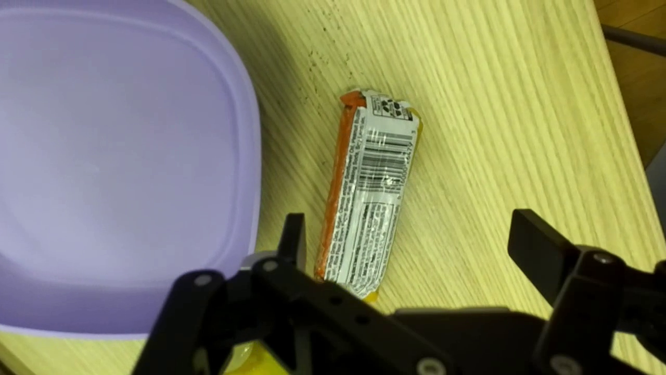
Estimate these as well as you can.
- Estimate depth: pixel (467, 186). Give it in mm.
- About 234 mm.
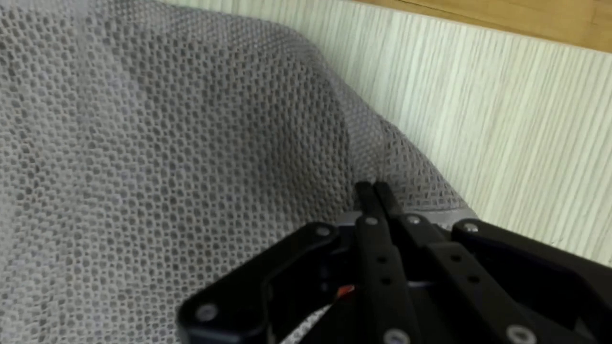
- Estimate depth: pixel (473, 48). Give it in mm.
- About 204 mm.
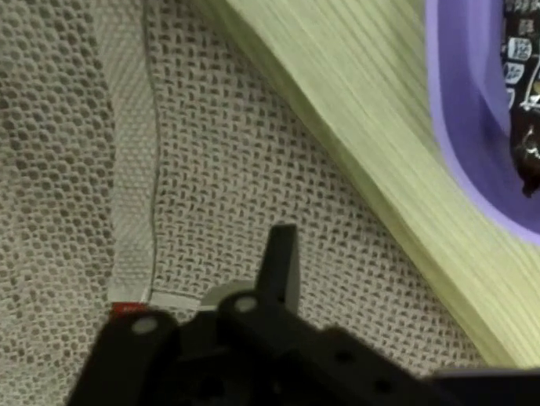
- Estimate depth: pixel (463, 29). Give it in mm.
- About 186 mm.
